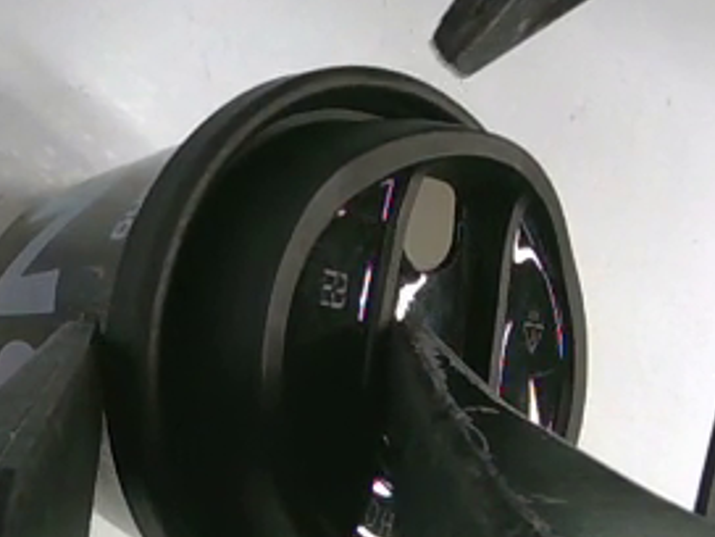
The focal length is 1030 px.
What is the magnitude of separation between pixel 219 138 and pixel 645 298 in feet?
0.92

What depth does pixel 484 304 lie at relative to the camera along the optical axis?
16.3 cm

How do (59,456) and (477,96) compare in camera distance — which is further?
(477,96)

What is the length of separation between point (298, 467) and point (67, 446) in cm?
3.3

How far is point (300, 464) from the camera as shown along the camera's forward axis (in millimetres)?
137

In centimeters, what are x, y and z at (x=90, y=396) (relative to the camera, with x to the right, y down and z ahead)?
(-3.4, 1.6, 12.8)

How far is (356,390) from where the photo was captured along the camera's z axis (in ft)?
0.47

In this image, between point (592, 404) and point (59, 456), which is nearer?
point (59, 456)

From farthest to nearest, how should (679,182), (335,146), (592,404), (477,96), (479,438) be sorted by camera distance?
(679,182) → (592,404) → (477,96) → (335,146) → (479,438)

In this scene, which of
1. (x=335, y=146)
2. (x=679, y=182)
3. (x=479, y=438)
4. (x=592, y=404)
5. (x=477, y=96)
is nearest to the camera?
(x=479, y=438)

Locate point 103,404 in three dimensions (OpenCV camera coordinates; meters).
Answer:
(-0.035, 0.018, 0.138)

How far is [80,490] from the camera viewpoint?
0.403ft

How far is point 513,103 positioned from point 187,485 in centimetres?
23.1

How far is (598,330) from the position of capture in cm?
36.9

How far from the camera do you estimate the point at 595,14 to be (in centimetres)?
37.2

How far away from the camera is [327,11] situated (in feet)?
0.93

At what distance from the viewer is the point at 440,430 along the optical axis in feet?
0.35

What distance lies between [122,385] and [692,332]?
0.32 metres

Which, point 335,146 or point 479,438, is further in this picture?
point 335,146

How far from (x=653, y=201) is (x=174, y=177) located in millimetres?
290

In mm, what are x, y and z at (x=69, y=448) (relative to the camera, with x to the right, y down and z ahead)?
(-33, 21, 116)

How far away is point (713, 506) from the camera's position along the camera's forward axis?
417mm

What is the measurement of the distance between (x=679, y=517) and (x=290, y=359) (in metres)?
0.06
